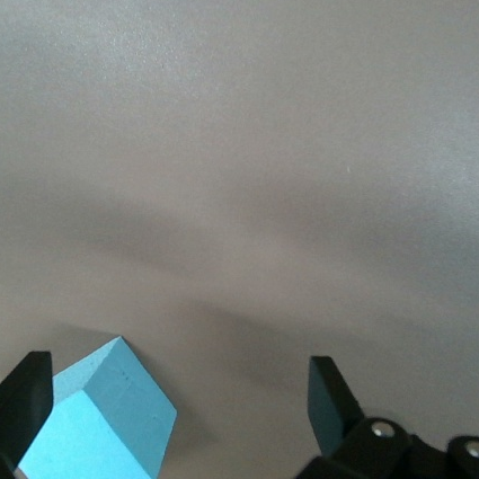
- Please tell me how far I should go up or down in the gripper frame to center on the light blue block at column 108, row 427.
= 47 mm down
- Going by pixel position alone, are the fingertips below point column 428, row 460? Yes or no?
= no
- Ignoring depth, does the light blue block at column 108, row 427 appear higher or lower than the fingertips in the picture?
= lower
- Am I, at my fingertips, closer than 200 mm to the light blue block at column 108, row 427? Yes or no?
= yes
